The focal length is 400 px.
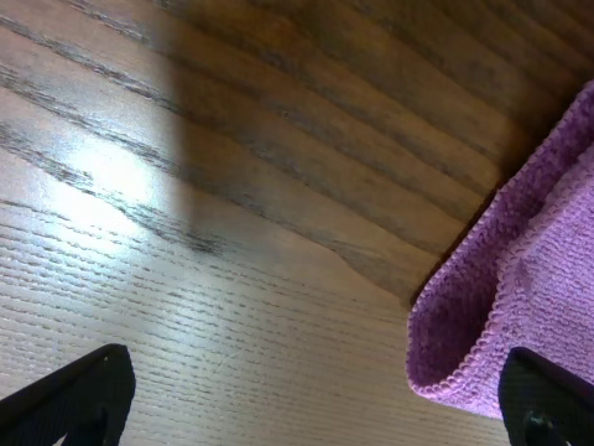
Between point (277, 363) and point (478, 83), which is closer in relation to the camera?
point (478, 83)

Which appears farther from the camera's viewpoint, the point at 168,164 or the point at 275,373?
the point at 275,373

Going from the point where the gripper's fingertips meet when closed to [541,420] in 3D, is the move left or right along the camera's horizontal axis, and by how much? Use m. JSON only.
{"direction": "right", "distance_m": 0.046}

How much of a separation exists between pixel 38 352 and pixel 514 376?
5.63 inches

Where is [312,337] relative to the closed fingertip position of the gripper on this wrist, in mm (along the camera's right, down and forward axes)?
(3, 7, 48)

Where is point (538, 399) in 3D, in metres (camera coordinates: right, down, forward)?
(0.048, 0.035, 0.078)

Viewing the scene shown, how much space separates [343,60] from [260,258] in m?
0.062

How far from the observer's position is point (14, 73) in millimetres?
97

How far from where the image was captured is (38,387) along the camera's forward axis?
0.236ft

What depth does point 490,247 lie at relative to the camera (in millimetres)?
117

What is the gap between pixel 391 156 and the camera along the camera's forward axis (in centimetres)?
11.4

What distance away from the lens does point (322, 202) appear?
0.119 m

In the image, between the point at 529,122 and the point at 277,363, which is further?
the point at 277,363

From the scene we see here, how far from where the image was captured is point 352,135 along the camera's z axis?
0.110 m

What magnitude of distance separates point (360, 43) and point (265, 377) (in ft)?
0.385

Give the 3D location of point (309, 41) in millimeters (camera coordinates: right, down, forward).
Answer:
(3, -44, 98)

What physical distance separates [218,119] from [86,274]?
0.063 meters

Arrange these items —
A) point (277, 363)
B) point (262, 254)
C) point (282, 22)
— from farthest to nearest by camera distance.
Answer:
point (277, 363)
point (262, 254)
point (282, 22)

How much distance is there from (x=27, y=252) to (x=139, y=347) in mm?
46

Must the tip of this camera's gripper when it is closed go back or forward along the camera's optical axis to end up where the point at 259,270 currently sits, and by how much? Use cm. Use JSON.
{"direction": "forward", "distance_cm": 3.3}

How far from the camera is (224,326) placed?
0.137 metres

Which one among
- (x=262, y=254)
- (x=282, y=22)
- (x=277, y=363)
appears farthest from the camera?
(x=277, y=363)

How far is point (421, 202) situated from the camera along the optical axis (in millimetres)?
122

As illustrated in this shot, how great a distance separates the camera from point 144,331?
5.33 inches

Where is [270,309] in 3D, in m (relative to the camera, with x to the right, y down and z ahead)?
(-0.009, 0.029, 0.136)

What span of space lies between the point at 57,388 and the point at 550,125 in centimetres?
13.6

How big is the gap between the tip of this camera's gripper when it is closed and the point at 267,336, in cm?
4.8
